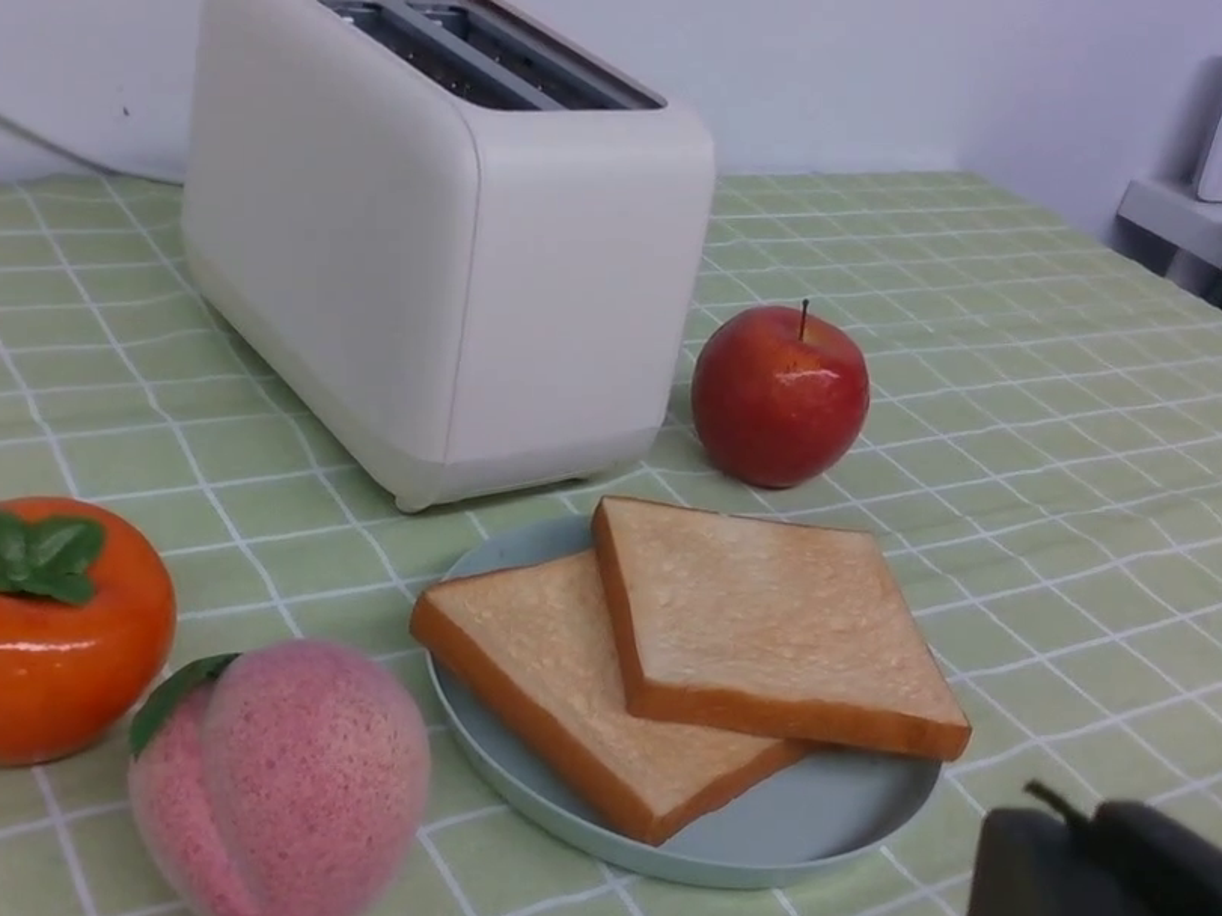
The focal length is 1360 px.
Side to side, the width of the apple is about 0.084m.
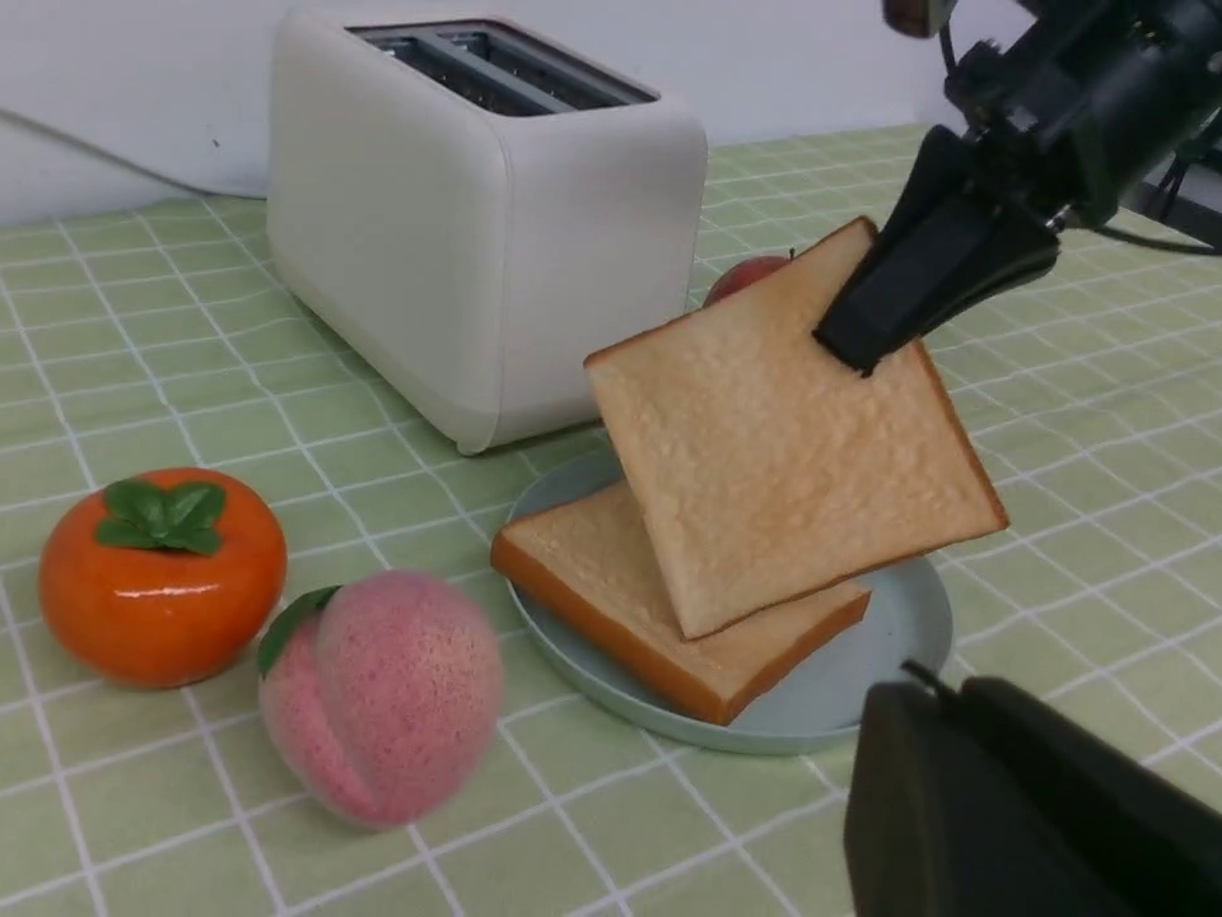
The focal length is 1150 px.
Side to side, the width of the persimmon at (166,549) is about 0.078m.
